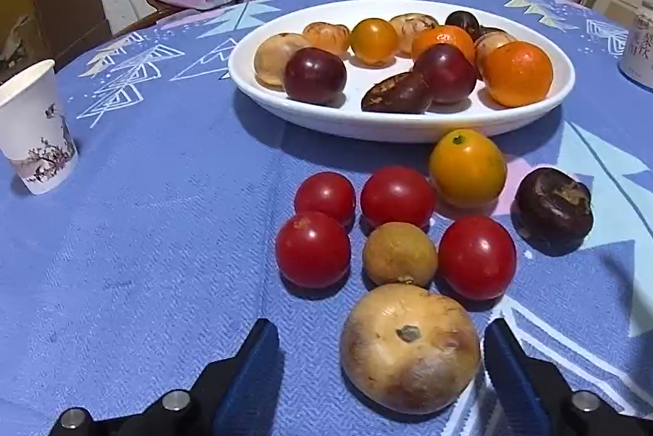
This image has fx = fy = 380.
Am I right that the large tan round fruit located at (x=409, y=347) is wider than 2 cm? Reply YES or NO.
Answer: YES.
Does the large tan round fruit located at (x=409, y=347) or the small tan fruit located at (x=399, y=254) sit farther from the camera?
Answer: The small tan fruit, it's more distant.
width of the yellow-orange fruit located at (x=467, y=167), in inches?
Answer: Best guess: 1.3 in.
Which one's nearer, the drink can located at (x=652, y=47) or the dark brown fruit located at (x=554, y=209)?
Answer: The dark brown fruit is closest.
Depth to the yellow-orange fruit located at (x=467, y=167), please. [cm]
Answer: About 16.0 cm from the camera.
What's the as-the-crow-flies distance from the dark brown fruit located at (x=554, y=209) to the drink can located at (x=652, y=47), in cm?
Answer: Roughly 28.9 cm in a straight line.
